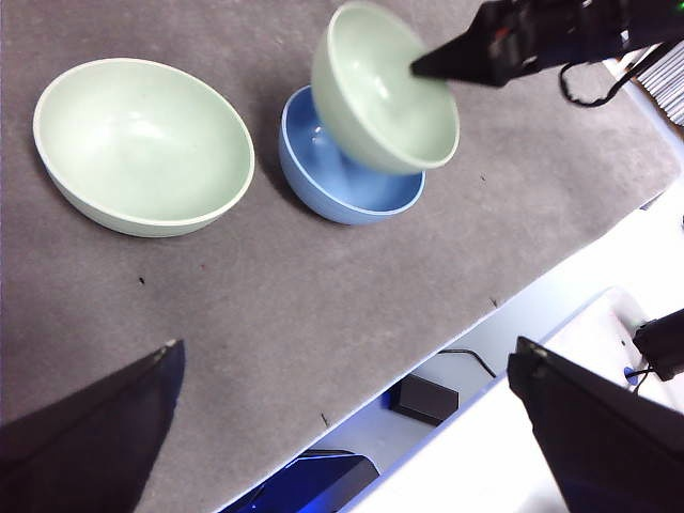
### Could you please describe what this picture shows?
A black robotic gripper holds a pale green bowl over a blue bowl on a grey surface, with another pale green bowl nearby.

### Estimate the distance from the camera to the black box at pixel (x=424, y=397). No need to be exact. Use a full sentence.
Along the camera's viewing axis, the black box at pixel (x=424, y=397) is 131 cm out.

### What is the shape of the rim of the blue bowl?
The rim of the blue bowl is round.

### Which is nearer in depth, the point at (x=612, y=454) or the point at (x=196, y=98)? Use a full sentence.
In the comparison between the point at (x=612, y=454) and the point at (x=196, y=98), the closer to the camera is the point at (x=612, y=454).

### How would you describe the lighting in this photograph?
Bright, with overexposed white areas

